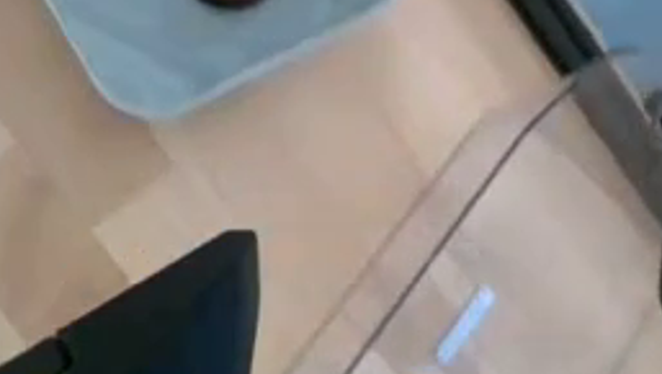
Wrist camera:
**Question:** How far away does pixel x=122, y=60 sit from the point where this was shot?
(A) 602 mm
(B) 935 mm
(C) 387 mm
**Answer:** C

**Question:** Which of these two is further from the camera: pixel x=622, y=223, pixel x=194, y=50?
(A) pixel x=622, y=223
(B) pixel x=194, y=50
**Answer:** A

**Question:** At what distance from the camera does pixel x=521, y=364 appear?
(A) 437 mm
(B) 731 mm
(C) 261 mm
**Answer:** A

**Question:** How far does pixel x=11, y=174 lie from the point of view of this shot?
(A) 116 mm
(B) 208 mm
(C) 372 mm
**Answer:** C

**Question:** How far would I have to move to get from pixel x=184, y=315 to pixel x=122, y=181 in a straight line?
(A) 116 mm
(B) 71 mm
(C) 313 mm
(D) 191 mm
**Answer:** C

